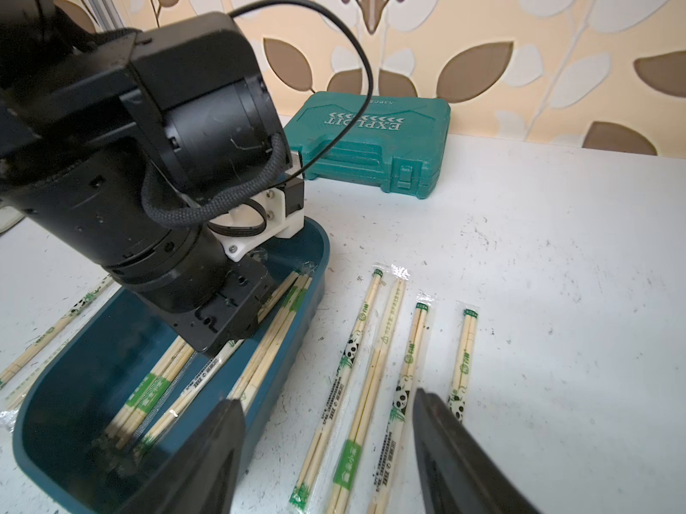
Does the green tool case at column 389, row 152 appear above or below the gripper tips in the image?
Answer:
Above.
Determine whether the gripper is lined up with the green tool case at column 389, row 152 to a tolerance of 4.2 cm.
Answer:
No.
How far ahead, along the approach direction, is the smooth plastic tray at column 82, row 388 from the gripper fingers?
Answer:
102 mm.
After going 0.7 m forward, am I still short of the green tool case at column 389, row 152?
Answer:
No.
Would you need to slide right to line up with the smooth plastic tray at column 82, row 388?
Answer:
No.
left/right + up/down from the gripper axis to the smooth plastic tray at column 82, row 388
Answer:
200 mm left and 113 mm down.
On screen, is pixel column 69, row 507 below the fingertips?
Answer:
Yes.
